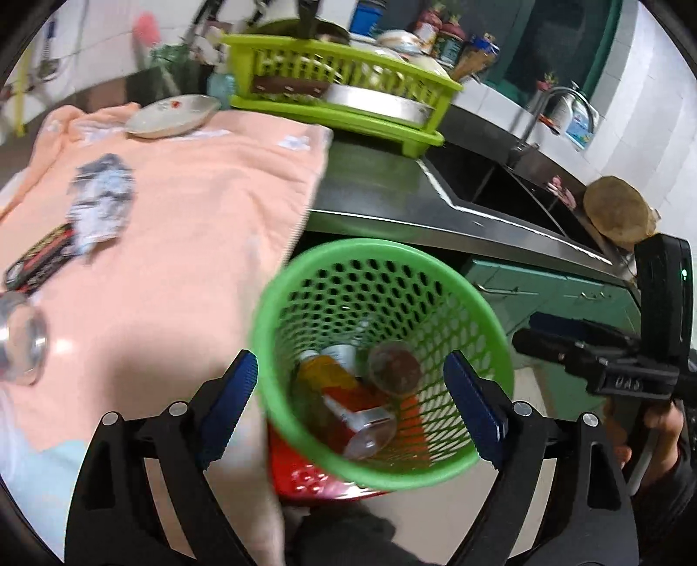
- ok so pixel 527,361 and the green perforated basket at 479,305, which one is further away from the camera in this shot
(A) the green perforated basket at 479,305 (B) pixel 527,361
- (B)
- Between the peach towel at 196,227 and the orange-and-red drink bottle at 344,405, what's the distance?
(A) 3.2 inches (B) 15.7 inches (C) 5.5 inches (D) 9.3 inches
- (D)
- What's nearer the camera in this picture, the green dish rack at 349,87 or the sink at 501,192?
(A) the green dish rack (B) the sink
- (A)
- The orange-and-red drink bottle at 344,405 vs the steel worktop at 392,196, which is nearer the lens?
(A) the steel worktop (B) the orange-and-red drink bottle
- (B)
